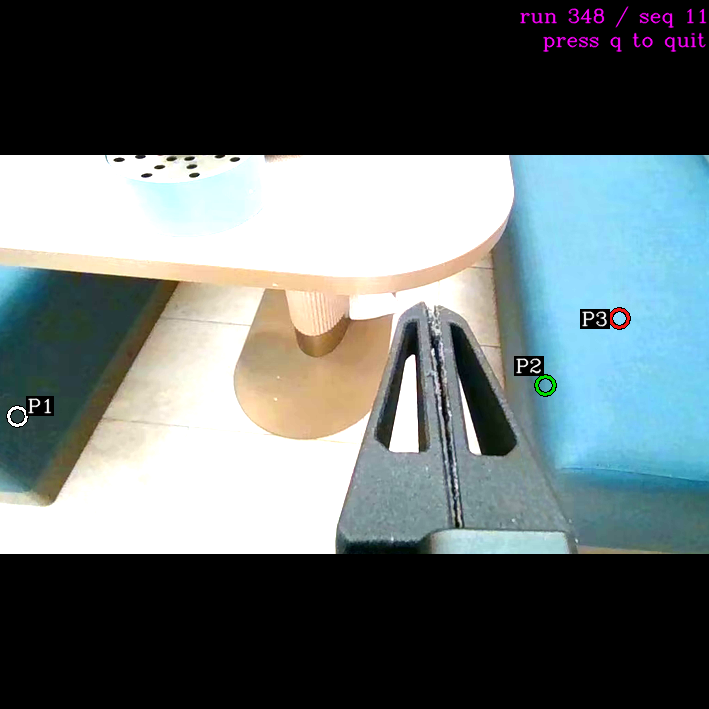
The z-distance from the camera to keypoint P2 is 25.0 in.
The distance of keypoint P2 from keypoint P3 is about 6.9 in.
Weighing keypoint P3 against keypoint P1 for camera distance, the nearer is keypoint P3.
